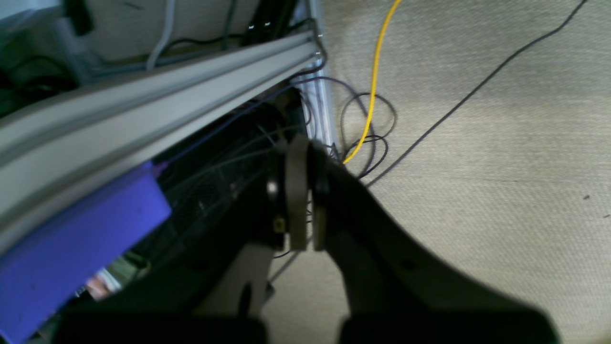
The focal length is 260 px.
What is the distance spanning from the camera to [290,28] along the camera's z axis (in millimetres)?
483

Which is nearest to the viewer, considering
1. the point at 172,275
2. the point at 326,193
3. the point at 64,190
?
the point at 172,275

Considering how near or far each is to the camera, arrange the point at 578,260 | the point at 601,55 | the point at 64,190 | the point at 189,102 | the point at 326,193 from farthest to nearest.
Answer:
the point at 578,260 > the point at 601,55 > the point at 189,102 > the point at 64,190 > the point at 326,193

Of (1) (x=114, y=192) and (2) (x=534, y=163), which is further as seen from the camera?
(2) (x=534, y=163)

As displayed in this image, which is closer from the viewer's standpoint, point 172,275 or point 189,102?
point 172,275

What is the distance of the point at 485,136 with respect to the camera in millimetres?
581

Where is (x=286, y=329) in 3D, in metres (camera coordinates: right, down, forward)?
(-0.103, 0.818, 1.360)

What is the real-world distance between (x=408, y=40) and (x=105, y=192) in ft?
1.878

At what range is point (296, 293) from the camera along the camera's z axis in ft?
3.781

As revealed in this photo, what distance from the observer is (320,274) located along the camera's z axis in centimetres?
103.2

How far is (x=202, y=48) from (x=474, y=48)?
62.7 cm

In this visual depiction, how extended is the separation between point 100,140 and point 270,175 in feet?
0.552

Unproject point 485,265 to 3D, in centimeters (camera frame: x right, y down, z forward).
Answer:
(52.4, 27.3, 76.0)

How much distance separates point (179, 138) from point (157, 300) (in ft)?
0.733

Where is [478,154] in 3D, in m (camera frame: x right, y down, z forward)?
(0.401, -0.042, 0.605)

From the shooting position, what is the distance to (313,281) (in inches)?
41.93

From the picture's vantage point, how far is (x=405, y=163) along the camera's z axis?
2.211 ft

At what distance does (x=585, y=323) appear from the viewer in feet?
2.445

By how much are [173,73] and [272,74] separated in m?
0.178

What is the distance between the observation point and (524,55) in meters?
0.487

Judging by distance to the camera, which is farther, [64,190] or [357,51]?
[357,51]

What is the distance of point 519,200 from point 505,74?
31.3 centimetres

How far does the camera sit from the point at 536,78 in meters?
0.498
